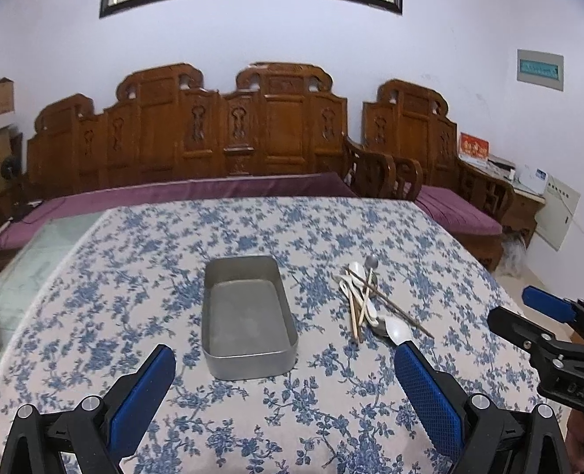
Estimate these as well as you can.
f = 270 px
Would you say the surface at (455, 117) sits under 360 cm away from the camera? yes
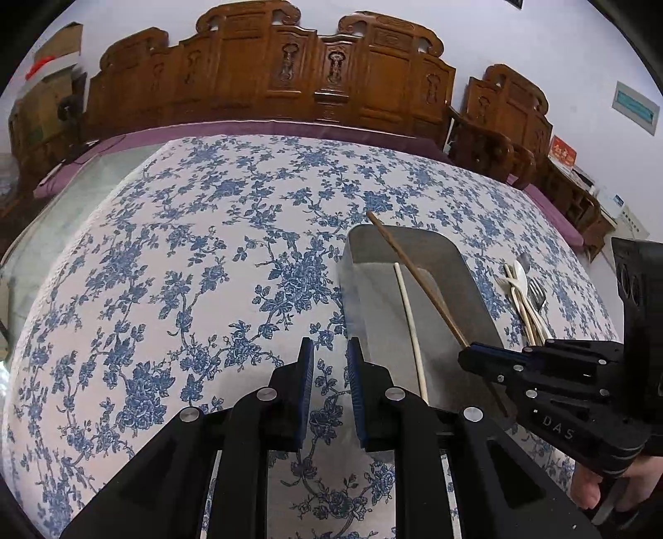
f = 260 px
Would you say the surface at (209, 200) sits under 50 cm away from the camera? yes
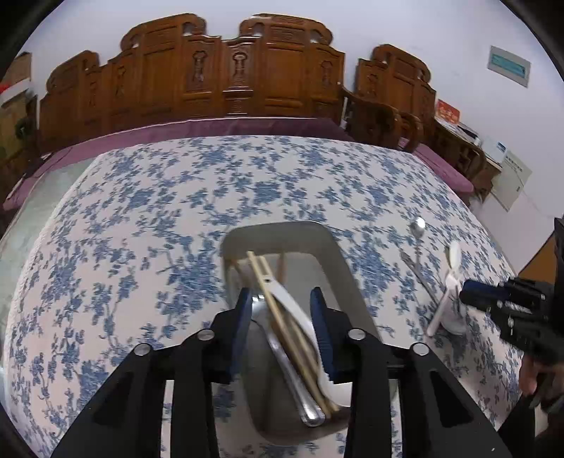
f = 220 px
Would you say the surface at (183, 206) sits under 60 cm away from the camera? yes
